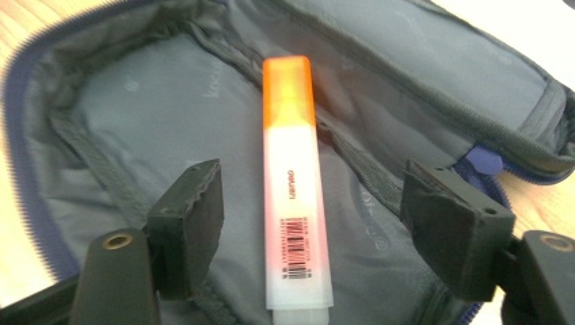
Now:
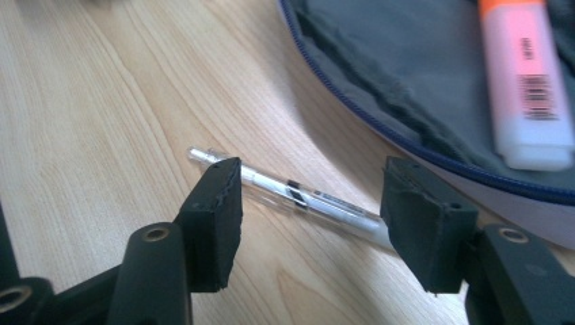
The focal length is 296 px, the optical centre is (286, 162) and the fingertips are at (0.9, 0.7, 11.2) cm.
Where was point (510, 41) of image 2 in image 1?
[280, 174]
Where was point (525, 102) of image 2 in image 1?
[284, 254]
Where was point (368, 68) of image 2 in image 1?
[148, 204]
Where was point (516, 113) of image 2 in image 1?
[276, 269]
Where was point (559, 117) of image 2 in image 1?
[312, 272]
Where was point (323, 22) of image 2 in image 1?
[105, 144]
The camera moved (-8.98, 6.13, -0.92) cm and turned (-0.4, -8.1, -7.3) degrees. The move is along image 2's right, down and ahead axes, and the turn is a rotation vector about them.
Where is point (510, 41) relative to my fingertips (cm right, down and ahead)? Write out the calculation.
Match in image 1: (280, 174)
Lens distortion: small
With the camera's turn undone = (280, 174) rotated by (0.4, 8.1, 7.3) degrees = (321, 174)
Shift in x = 321 − 510 = -189 px
Pixels from centre = 321 − 286 = 35 px
Depth = (focal length × move right − pixels from centre × move ahead) / shift = (296 × (-8.98) − 35 × (-0.92)) / (-189) = (-2658.08 − (-32.2)) / (-189) = -2625.88 / (-189) = 13.9 cm
Right of the camera = (x − centre x) × depth / focal length = (510 − 286) × 13.9 / 296 = 10.5 cm
Down from the camera = (y − centre y) × depth / focal length = (41 − 162) × 13.9 / 296 = -5.7 cm
Offset = (right, down, depth) − fingertips = (10.5, -5.7, 13.9) − (0.9, 0.7, 11.2) = (9.6, -6.4, 2.7) cm
Is that point where the fingertips would close? no
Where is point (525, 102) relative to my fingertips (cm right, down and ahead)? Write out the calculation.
Match in image 1: (284, 254)
Lens distortion: small
With the camera's turn undone = (284, 254) rotated by (0.4, 8.1, 7.3) degrees = (314, 254)
Shift in x = 314 − 525 = -211 px
Pixels from centre = 314 − 286 = 28 px
Depth = (focal length × move right − pixels from centre × move ahead) / shift = (296 × (-8.98) − 28 × (-0.92)) / (-211) = (-2658.08 − (-25.76)) / (-211) = -2632.32 / (-211) = 12.5 cm
Right of the camera = (x − centre x) × depth / focal length = (525 − 286) × 12.5 / 296 = 10.1 cm
Down from the camera = (y − centre y) × depth / focal length = (102 − 162) × 12.5 / 296 = -2.5 cm
Offset = (right, down, depth) − fingertips = (10.1, -2.5, 12.5) − (0.9, 0.7, 11.2) = (9.2, -3.2, 1.3) cm
Is that point where the fingertips would close? no
